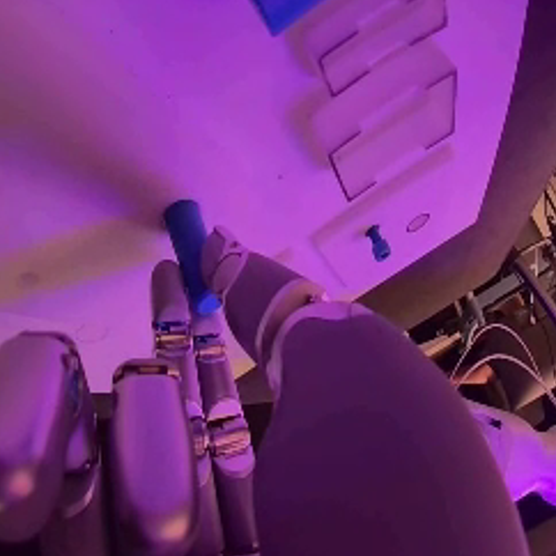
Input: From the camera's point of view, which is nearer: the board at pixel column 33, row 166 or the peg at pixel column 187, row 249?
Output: The board
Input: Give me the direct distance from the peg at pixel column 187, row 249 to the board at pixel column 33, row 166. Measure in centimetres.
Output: 6.7 cm
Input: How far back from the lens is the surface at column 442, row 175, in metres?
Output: 0.216 m
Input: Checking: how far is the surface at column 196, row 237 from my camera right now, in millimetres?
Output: 128 mm
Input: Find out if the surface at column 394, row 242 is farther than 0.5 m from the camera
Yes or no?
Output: No
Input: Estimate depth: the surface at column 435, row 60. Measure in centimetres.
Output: 11.6 cm
